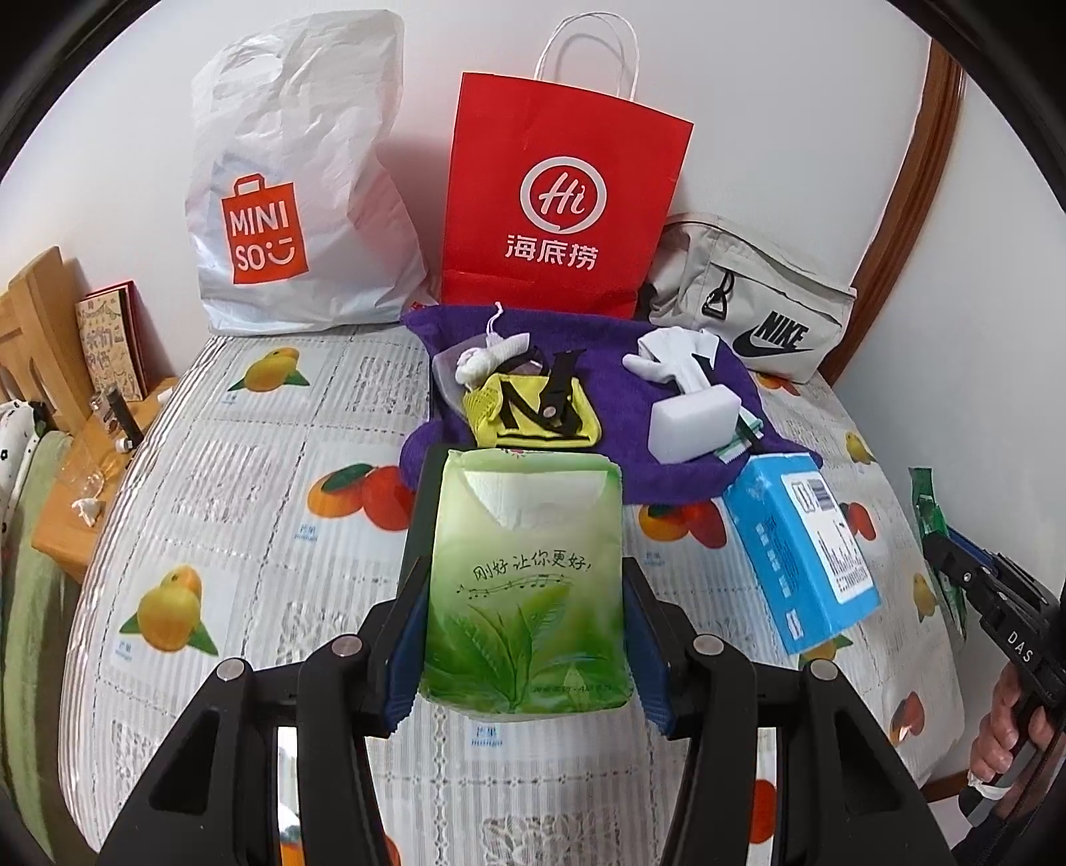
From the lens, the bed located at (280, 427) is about 293 mm away.
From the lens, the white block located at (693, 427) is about 313 mm away.
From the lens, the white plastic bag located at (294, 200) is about 238 mm away.
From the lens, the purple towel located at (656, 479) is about 291 mm away.
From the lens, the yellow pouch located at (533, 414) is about 319 mm away.
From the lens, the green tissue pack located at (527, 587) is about 101 mm away.
